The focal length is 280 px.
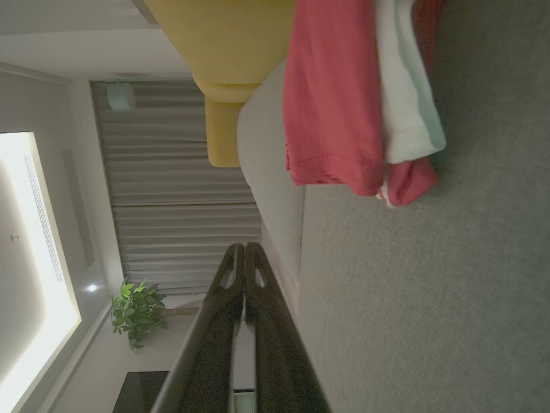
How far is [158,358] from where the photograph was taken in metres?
2.939

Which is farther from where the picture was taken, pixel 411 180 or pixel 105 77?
pixel 105 77

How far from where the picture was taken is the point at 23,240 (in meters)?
2.317

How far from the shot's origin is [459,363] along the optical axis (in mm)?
146

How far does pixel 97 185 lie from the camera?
11.584 ft

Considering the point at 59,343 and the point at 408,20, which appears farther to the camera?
the point at 59,343

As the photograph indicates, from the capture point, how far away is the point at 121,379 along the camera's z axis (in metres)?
2.649

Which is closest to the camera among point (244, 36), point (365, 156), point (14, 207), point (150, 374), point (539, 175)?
point (539, 175)

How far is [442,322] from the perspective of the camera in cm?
15.7

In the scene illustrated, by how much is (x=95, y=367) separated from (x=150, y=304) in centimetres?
88.3

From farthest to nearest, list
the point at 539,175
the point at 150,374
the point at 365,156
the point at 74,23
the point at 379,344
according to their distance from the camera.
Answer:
the point at 150,374 → the point at 74,23 → the point at 379,344 → the point at 365,156 → the point at 539,175

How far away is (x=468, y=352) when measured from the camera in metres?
0.142

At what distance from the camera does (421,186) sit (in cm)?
15.4

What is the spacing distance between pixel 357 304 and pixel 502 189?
0.145m

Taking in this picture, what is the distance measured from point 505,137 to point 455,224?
45 mm

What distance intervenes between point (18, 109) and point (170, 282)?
2.830 metres

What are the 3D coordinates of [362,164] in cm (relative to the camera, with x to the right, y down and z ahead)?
(4.8, -2.3, 16.5)

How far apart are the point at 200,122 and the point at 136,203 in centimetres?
141.2

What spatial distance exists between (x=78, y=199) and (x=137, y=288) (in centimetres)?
137.6

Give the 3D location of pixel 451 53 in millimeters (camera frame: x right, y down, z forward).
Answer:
(88, -77, 155)

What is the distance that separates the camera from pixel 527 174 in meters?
0.120

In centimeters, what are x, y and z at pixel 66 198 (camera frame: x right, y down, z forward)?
(-246.3, -11.0, 306.9)

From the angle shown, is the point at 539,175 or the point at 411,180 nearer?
the point at 539,175
